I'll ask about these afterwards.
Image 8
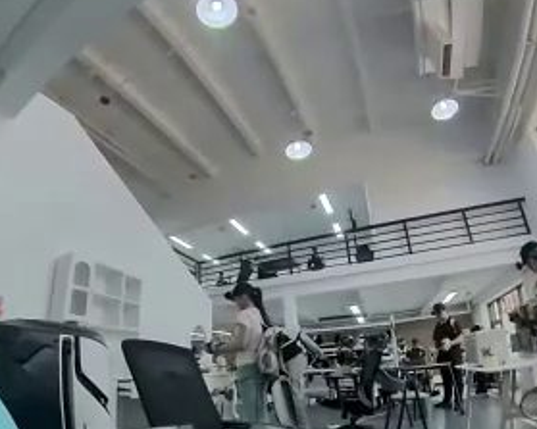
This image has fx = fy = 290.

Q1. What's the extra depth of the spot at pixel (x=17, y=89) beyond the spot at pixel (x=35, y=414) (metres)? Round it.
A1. About 0.5 m.

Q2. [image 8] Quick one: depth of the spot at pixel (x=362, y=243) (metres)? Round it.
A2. About 6.0 m.

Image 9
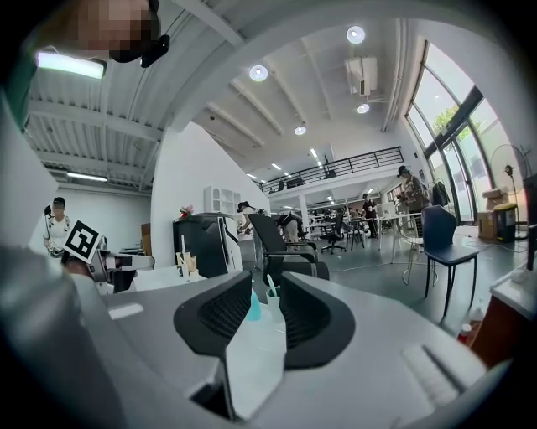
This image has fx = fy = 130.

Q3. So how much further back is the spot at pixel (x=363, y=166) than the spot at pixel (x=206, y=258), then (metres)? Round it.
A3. About 3.3 m.

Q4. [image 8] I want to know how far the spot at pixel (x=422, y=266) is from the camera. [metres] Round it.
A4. About 4.9 m.

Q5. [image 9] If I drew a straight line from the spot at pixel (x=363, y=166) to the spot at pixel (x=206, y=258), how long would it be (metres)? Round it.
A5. About 6.2 m.

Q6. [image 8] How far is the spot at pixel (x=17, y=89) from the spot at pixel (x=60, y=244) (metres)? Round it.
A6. About 1.4 m.

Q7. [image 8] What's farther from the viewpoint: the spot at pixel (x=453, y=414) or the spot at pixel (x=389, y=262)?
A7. The spot at pixel (x=389, y=262).

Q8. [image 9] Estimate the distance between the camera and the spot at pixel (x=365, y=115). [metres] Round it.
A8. About 4.0 m.

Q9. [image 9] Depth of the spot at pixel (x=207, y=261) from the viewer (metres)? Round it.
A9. About 1.2 m.

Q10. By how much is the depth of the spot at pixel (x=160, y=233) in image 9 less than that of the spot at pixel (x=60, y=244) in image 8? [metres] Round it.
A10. 1.0 m.

